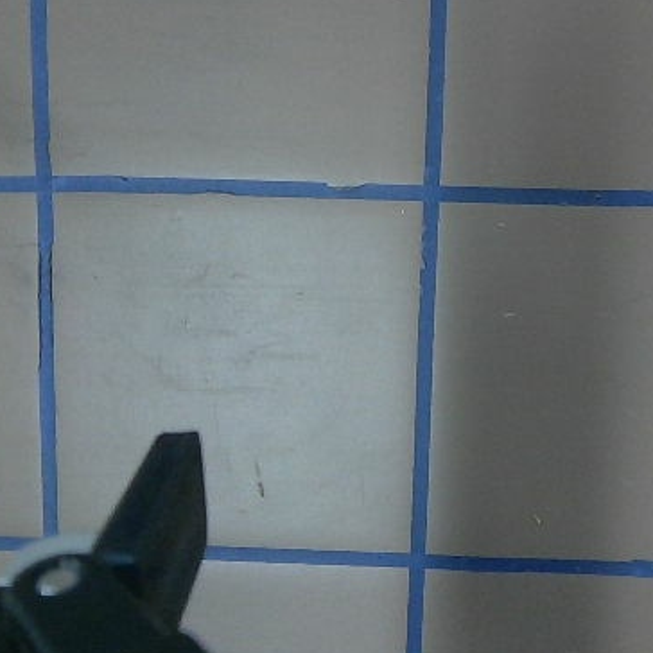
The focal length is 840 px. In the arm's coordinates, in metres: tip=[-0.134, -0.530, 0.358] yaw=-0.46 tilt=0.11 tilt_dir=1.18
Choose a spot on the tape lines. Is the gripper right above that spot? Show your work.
Tape lines: at (431, 194)
Going straight down, the gripper lands at: (430, 248)
Offset right in the picture ≈ 0.001 m
Offset up in the picture ≈ 0.033 m
Picture right, in the arm's axes = (cos(yaw), sin(yaw)) = (cos(-0.46), sin(-0.46)) = (0.896, -0.444)
Picture up, in the arm's axes = (-sin(yaw), cos(yaw)) = (0.444, 0.896)
Move = offset right * picture right + offset up * picture up = 0.001 * (0.896, -0.444) + 0.033 * (0.444, 0.896) = (0.016, 0.029) m
Goal = tip + move = (-0.134, -0.530) + (0.016, 0.029) = (-0.118, -0.501) m
Distance to move = sqrt(0.016^2 + 0.029^2) = 0.033 m
Lined up (within 0.02 m)? 0.033 >= 0.02, so no
